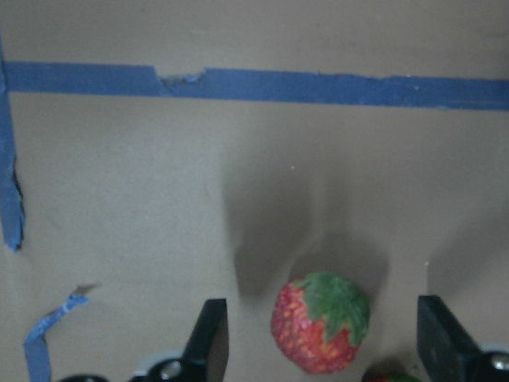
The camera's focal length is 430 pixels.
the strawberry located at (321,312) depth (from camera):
137 mm
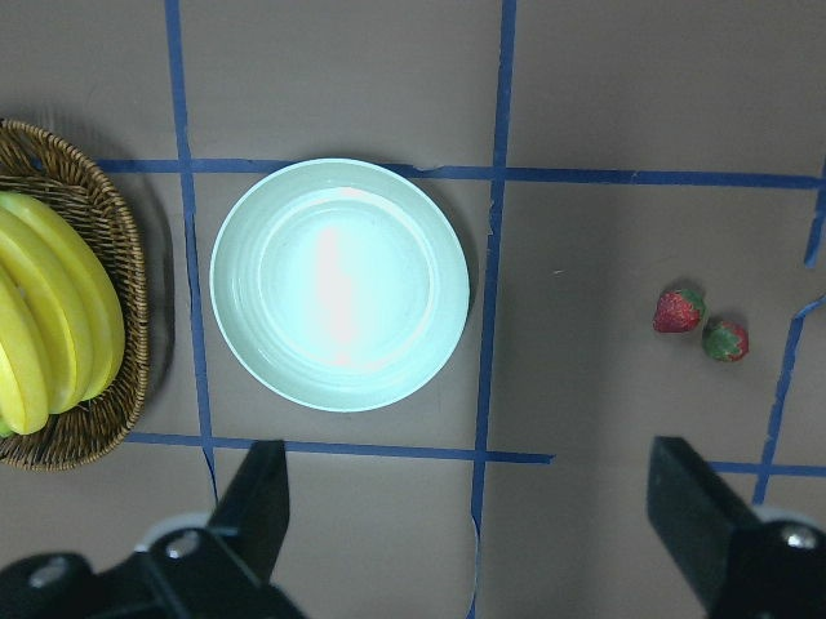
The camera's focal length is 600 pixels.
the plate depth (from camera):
474 mm
